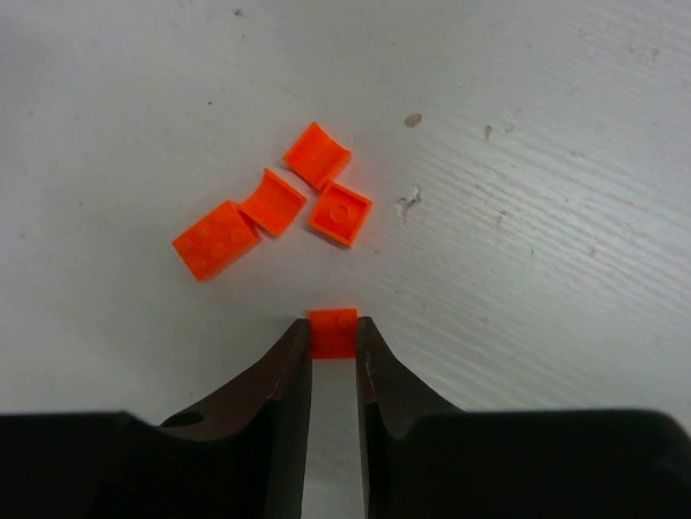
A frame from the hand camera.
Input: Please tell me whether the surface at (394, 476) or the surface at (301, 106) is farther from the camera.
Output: the surface at (301, 106)
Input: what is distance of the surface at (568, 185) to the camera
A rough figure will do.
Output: 15 centimetres
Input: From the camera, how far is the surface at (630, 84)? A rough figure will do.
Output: 15 centimetres
